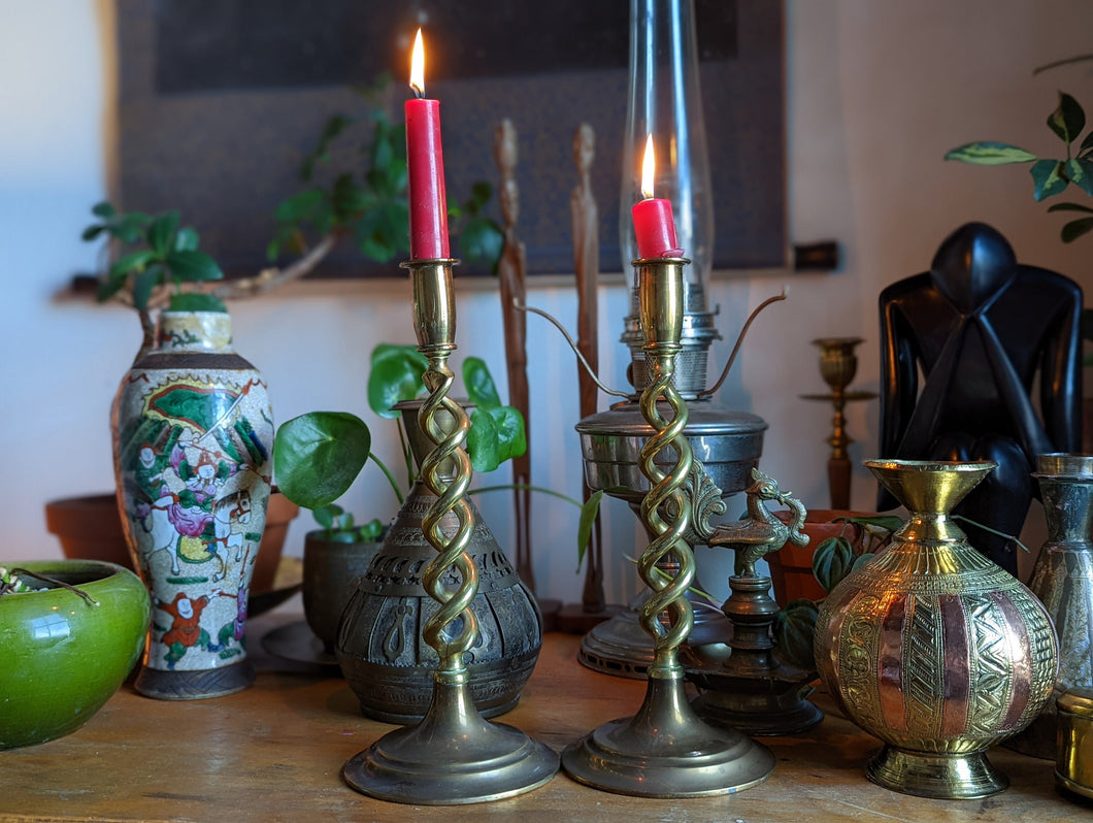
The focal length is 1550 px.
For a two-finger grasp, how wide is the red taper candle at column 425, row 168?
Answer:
Roughly 1.9 centimeters.
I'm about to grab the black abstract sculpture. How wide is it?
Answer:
Roughly 13.8 centimeters.
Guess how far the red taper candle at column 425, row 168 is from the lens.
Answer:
Roughly 83.0 centimeters.
